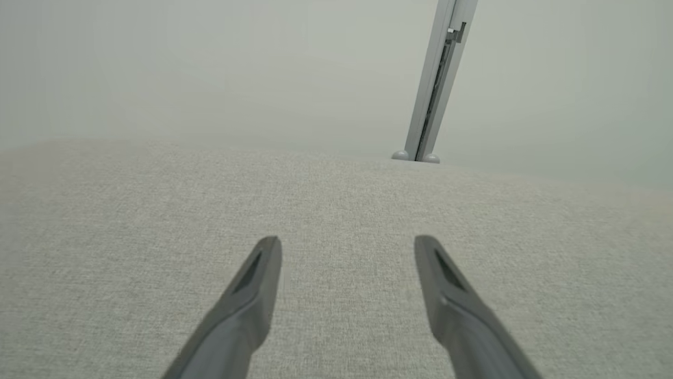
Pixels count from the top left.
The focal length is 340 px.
- Which has the lower depth value, the spot at [146, 335] or the spot at [559, 310]?
- the spot at [146, 335]
- Say the depth of the spot at [20, 288]. Say it as you would aloud.
- twenty centimetres
- Of the spot at [174, 308] and the spot at [65, 196], which sits deeper in the scene?
- the spot at [65, 196]
- What is the depth value of the spot at [533, 114]? Say it as you would aloud.
- seventy-four centimetres
